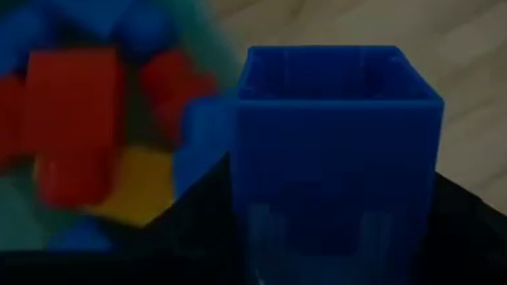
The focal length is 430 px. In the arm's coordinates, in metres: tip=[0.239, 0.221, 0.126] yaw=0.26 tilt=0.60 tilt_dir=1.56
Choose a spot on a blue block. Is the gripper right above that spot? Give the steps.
Blue block: at (339, 165)
Where the gripper would land: (321, 170)
Offset right in the image: about -0.009 m, after correcting for the viewing angle (in raw pixels, the point is right of the landing spot)
Offset up in the image: about -0.001 m
Image right, in the arm's axes = (cos(yaw), sin(yaw)) = (cos(0.26), sin(0.26)) = (0.966, 0.257)
Image up, in the arm's axes = (-sin(yaw), cos(yaw)) = (-0.257, 0.966)
Move = offset right * image right + offset up * image up = -0.009 * (0.966, 0.257) + (-0.001) * (-0.257, 0.966) = (-0.008, -0.003) m
New position = tip + move = (0.239, 0.221) + (-0.008, -0.003) = (0.231, 0.218) m
Length of the move = sqrt((-0.008)^2 + (-0.003)^2) = 0.009 m
Lined up (within 0.02 m)? 0.009 < 0.02, so yes
